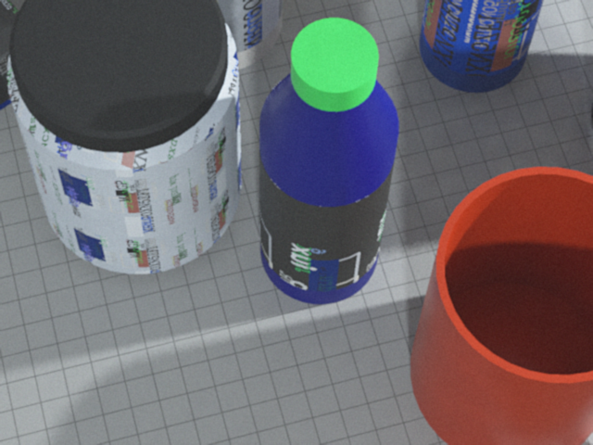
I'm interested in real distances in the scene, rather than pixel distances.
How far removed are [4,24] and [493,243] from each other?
0.237 m

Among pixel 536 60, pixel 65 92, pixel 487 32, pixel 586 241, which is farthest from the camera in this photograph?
pixel 536 60

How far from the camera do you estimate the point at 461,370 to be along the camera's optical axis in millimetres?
560

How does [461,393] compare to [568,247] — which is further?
[568,247]

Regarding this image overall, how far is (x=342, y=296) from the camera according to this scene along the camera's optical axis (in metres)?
0.655

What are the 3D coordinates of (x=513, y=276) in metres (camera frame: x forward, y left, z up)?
(0.654, -0.094, -0.023)

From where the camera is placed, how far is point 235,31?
2.224 feet

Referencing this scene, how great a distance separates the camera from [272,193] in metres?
0.583

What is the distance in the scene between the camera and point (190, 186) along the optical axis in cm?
59.9

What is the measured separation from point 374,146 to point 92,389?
0.175 metres

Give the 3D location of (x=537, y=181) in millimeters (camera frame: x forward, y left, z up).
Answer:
(572, -91, 16)

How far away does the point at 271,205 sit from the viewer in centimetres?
59.5

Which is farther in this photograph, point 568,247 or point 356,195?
point 568,247

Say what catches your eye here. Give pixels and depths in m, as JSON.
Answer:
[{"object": "bottle", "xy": [325, 165], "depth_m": 0.549}]

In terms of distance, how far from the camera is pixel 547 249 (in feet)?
2.050

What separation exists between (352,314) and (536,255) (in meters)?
0.084

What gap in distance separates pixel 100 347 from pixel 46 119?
0.130 metres

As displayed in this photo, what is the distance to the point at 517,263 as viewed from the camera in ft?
2.104
